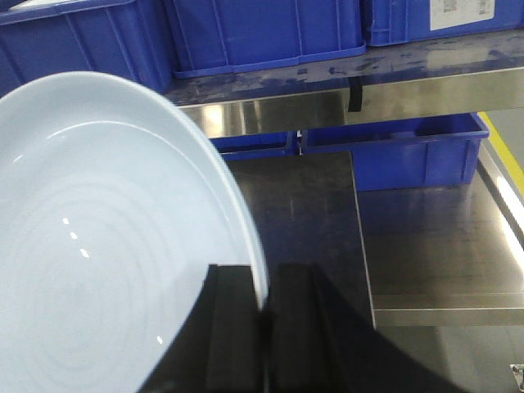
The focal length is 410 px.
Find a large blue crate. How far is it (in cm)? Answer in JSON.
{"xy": [223, 36], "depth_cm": 73.2}
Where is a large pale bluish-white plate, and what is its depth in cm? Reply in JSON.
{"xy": [120, 201], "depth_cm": 16.1}
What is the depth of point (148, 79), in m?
0.69
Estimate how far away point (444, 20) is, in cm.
69.9
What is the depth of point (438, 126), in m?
1.26
